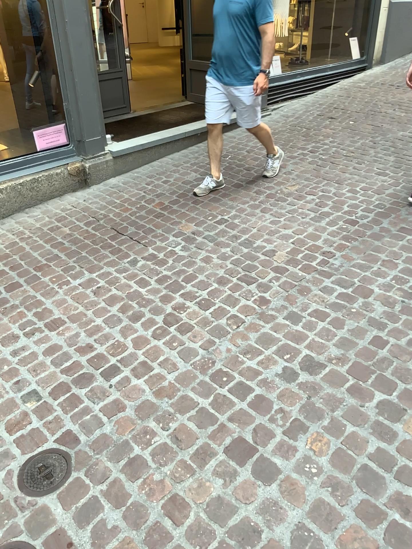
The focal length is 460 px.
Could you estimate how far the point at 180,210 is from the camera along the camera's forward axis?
3484 mm

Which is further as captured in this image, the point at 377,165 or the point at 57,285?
the point at 377,165

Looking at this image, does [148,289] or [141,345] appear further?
[148,289]

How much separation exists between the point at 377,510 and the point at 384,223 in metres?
2.03

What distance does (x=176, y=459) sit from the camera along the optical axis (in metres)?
1.72

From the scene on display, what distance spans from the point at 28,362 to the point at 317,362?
1381 mm

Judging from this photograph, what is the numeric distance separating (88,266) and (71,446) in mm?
1331

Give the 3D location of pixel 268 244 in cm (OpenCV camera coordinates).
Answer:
(41, -16, 298)

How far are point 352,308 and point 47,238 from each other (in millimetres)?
2128

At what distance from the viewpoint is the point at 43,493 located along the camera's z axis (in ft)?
5.40

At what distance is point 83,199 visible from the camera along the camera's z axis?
147 inches

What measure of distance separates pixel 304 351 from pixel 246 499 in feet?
2.56

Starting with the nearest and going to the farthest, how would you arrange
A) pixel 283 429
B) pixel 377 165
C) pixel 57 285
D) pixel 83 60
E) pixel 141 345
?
pixel 283 429 → pixel 141 345 → pixel 57 285 → pixel 83 60 → pixel 377 165

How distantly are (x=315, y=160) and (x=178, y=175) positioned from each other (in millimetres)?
1243

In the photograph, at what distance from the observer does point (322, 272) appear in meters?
2.67

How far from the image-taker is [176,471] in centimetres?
167

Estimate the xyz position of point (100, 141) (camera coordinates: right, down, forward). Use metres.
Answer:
(-0.91, -1.11, 3.98)

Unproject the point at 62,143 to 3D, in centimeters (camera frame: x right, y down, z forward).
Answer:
(-120, -105, 382)

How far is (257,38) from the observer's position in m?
3.20

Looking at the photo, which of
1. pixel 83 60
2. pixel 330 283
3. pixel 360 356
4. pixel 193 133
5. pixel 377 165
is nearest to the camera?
pixel 360 356

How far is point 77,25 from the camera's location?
339cm

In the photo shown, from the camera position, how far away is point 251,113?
3482 mm

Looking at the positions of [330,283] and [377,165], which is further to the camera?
[377,165]
